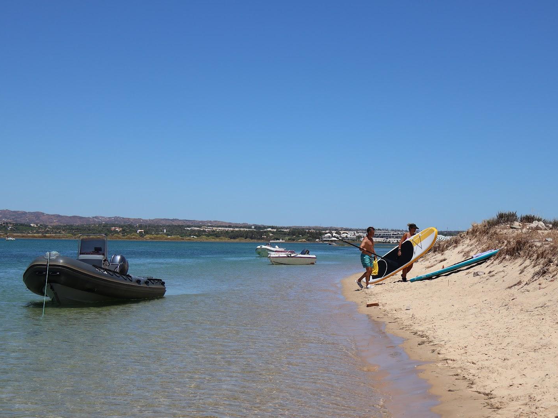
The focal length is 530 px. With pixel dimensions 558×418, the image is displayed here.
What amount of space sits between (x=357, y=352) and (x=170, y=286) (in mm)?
15042

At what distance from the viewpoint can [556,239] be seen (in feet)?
39.2

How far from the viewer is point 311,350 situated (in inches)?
373

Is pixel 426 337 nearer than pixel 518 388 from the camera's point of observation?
No

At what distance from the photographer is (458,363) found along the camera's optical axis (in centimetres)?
739

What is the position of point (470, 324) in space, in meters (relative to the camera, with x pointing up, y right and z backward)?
(-2.02, 3.35, -9.38)

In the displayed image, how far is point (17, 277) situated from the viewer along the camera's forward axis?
27.7 m

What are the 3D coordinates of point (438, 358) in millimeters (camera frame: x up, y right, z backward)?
(-2226, 2374, -7974)

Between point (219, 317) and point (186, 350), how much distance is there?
13.1ft

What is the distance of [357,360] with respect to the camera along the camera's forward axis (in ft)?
28.4

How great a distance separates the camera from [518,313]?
8.97m

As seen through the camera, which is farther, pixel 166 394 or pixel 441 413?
pixel 166 394

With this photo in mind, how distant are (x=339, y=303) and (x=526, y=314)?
27.1 ft

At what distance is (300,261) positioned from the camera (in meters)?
41.9

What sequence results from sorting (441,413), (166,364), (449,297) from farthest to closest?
(449,297) → (166,364) → (441,413)

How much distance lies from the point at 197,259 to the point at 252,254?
2074cm

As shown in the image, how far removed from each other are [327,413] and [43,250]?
8141 centimetres

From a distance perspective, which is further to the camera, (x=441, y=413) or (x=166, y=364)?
(x=166, y=364)

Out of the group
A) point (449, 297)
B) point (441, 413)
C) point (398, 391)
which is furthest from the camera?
point (449, 297)

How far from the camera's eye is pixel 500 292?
36.9 feet

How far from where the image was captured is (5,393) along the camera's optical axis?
6.84 meters

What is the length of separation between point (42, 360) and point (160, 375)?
95.4 inches

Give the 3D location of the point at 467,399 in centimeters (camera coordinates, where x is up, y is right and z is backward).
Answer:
(-210, 208, -590)
